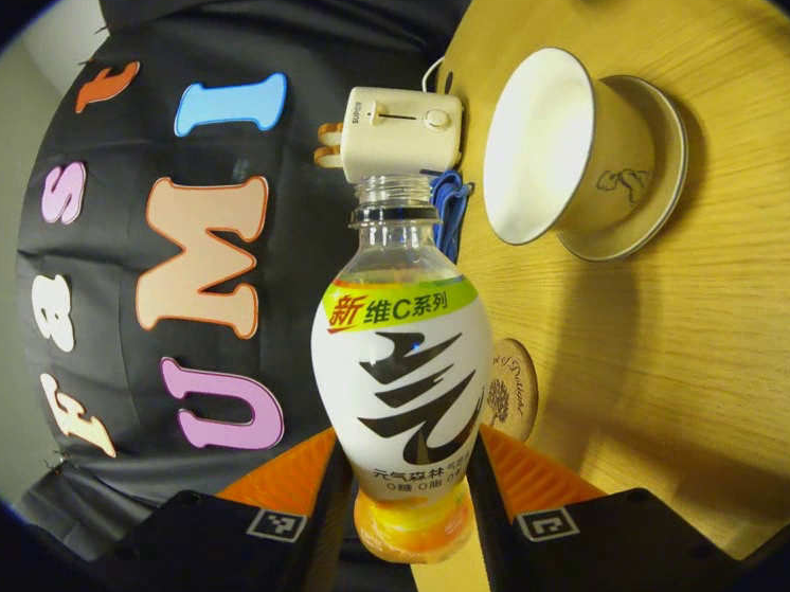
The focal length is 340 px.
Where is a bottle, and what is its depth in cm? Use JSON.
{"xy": [398, 324], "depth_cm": 9.0}
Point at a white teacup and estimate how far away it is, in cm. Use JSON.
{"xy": [592, 178], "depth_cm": 7.7}
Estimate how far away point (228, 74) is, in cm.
58.1
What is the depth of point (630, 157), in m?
0.08
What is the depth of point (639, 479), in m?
0.08
